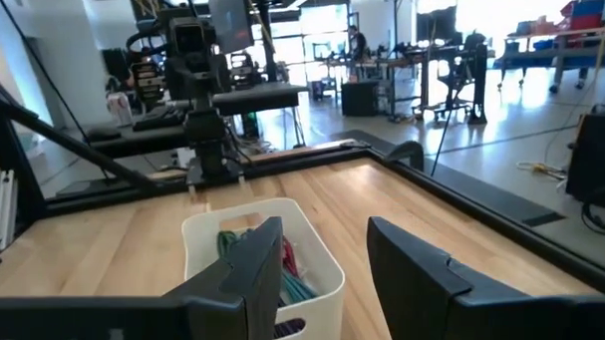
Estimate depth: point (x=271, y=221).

~0.10 m

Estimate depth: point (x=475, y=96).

~4.22 m

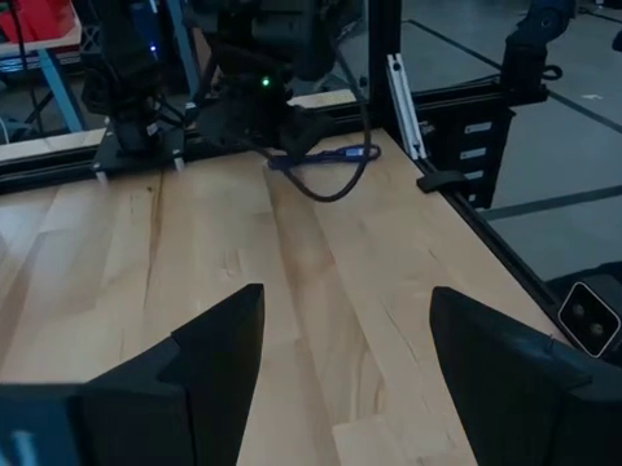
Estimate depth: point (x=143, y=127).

~0.58 m

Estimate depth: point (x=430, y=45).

~3.71 m

